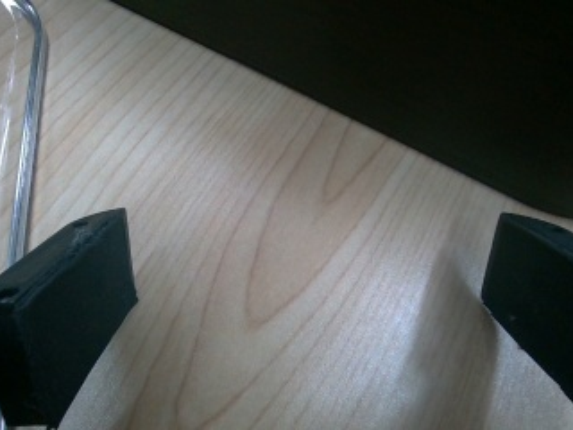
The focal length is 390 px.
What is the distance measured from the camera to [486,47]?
83 millimetres

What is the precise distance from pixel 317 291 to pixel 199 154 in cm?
5.2

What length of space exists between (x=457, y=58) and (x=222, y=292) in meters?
0.08

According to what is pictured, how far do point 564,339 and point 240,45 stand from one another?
0.366ft

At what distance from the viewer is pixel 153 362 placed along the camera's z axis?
3.50 inches

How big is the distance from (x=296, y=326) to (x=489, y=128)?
6.8cm

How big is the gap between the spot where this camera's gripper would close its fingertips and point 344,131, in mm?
36

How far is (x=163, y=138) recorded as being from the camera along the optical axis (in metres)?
0.12

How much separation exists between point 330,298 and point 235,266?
25 mm

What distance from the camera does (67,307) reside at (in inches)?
2.47

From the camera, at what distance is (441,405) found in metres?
0.09

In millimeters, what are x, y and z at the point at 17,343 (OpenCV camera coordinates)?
(-38, 18, 53)

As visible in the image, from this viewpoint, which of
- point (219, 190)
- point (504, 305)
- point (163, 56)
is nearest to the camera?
point (504, 305)

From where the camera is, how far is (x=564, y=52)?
0.08 meters

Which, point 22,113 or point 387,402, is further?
point 22,113

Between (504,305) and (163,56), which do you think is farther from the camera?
(163,56)

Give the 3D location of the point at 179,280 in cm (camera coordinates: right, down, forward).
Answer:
(-2.7, 1.7, 9.7)

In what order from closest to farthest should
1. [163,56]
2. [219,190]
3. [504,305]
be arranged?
[504,305] → [219,190] → [163,56]

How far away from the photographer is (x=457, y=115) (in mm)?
100

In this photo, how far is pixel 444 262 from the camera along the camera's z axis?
104mm

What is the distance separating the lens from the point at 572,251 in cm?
7.0

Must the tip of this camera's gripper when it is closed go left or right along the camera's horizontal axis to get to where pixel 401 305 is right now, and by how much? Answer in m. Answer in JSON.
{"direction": "right", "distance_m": 0.023}

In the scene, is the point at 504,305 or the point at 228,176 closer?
the point at 504,305

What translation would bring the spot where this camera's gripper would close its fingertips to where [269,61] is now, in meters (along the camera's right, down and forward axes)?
(-0.011, -0.055, 0.007)

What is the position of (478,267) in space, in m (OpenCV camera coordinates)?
(0.051, 0.014, 0.104)

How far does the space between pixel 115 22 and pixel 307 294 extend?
116 millimetres

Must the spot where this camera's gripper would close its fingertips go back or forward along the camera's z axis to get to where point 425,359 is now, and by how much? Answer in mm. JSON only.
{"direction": "back", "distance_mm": 21}
